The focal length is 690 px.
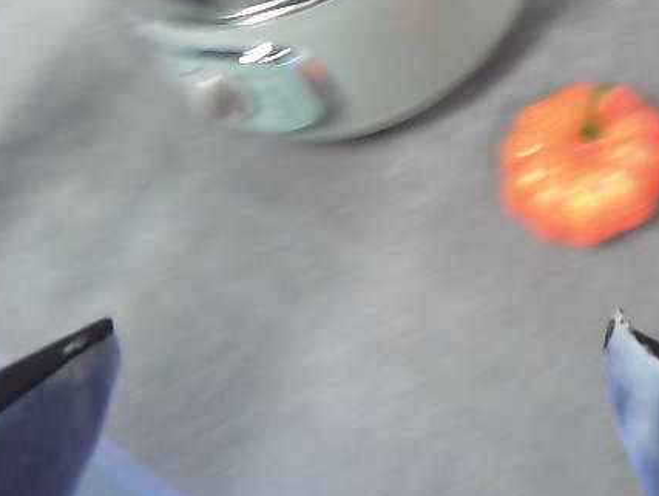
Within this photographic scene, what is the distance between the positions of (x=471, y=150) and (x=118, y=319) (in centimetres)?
25.7

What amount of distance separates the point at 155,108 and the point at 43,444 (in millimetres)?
462

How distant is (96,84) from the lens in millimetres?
575

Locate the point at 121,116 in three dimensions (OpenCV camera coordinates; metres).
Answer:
(-0.163, -0.103, 0.549)

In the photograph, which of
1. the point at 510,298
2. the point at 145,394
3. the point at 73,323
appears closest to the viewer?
the point at 510,298

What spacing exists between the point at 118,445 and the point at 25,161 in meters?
0.259

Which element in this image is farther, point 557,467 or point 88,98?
point 88,98

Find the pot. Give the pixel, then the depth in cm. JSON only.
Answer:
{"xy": [368, 37], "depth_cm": 35.0}

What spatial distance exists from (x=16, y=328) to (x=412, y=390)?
29.5 cm

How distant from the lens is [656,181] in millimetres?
330

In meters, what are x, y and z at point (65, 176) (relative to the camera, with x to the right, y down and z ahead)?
(-0.203, -0.055, 0.547)

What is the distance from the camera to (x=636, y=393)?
0.385 ft

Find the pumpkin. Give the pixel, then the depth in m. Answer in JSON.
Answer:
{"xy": [587, 163], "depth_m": 0.332}

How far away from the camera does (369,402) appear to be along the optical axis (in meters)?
0.386

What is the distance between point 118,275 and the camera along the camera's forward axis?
490 millimetres

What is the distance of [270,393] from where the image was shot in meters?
0.412

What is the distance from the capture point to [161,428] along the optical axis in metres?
0.432

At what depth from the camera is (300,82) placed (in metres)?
0.366

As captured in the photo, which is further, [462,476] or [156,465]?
[156,465]
